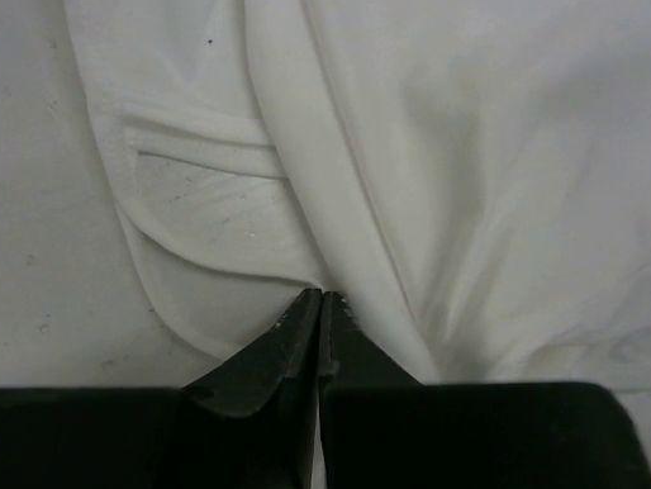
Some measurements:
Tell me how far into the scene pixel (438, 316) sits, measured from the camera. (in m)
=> 0.150 m
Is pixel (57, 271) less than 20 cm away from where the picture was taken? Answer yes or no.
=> Yes
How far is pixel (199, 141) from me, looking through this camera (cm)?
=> 14.6 cm
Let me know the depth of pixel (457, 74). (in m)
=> 0.155 m
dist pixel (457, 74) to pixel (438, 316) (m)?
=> 0.076 m
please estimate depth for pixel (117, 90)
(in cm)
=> 13.9 cm
